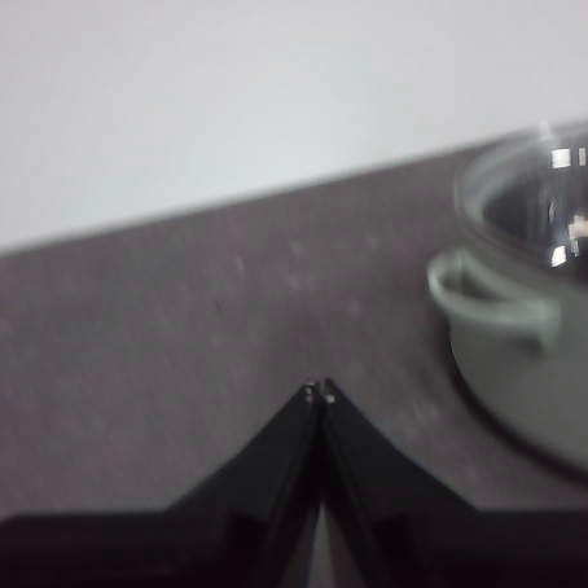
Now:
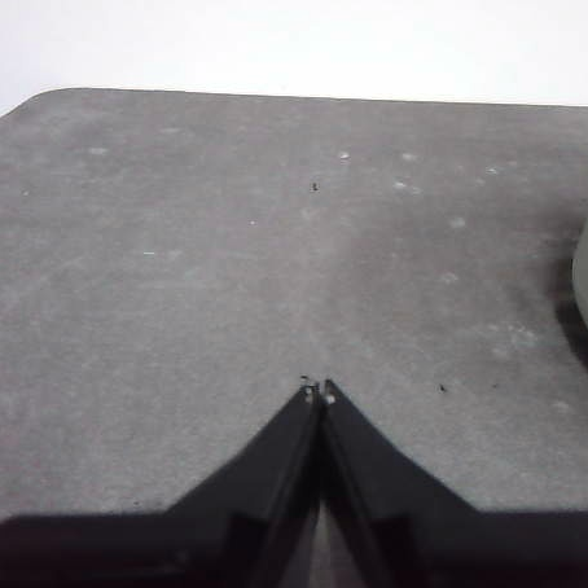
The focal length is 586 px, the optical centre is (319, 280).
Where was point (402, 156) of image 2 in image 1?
[291, 249]
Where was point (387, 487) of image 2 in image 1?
on the gripper
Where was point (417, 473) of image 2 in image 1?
on the gripper
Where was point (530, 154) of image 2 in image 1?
[402, 217]
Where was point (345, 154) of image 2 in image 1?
[239, 263]
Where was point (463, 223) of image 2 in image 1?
[358, 308]
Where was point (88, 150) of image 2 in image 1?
out of view
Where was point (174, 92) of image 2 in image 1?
[63, 236]
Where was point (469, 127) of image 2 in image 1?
[345, 201]
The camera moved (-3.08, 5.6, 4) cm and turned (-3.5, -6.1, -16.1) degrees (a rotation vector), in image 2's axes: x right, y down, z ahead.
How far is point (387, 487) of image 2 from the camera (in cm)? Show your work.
Same point in image 1: it moves with the camera, so can't triangulate
Depth ~ 8.4 cm
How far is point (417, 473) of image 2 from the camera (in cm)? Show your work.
Same point in image 1: it moves with the camera, so can't triangulate
Depth ~ 8.9 cm
